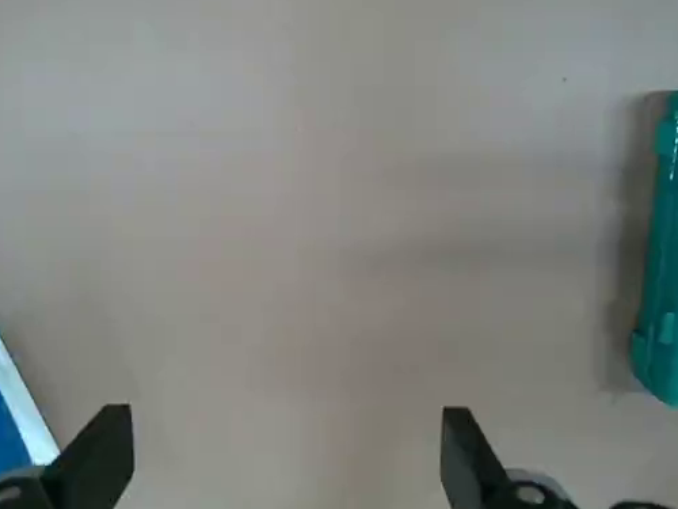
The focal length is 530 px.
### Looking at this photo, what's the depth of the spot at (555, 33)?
Approx. 56.0 centimetres.

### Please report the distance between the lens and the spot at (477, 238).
Approx. 60.7 centimetres.

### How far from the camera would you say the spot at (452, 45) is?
Approx. 55.8 centimetres.

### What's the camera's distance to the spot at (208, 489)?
Approx. 67.5 centimetres.

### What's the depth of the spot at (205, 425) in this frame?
Approx. 65.3 centimetres.

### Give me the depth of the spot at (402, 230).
Approx. 60.3 centimetres.

